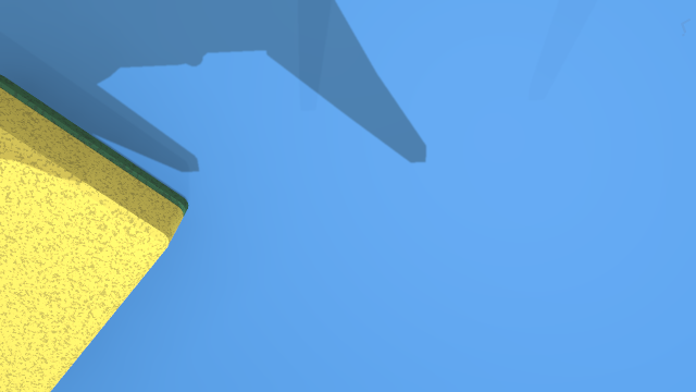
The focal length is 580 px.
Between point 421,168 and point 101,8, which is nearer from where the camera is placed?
point 101,8

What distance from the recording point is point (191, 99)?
0.186 meters

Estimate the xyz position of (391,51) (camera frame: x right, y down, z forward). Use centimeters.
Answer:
(1.3, -4.5, 17.9)

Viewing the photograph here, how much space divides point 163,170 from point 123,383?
102mm

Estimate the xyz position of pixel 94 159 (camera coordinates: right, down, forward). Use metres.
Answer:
(-0.080, -0.011, 0.181)

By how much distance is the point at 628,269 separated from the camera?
0.215 m

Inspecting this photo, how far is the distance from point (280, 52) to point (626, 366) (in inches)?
7.33

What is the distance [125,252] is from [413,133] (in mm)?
99

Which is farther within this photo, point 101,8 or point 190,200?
point 190,200

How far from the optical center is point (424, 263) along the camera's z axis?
0.701ft

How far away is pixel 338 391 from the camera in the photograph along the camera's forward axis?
242mm

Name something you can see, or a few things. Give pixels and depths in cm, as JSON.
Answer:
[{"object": "sponge", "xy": [68, 238], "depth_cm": 17.6}]

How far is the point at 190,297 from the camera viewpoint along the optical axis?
220 mm

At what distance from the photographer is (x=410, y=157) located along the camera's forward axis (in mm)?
195

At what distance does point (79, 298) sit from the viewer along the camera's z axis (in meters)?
0.186

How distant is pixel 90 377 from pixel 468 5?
0.674 ft

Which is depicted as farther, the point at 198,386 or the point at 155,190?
the point at 198,386

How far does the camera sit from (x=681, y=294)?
0.220 meters
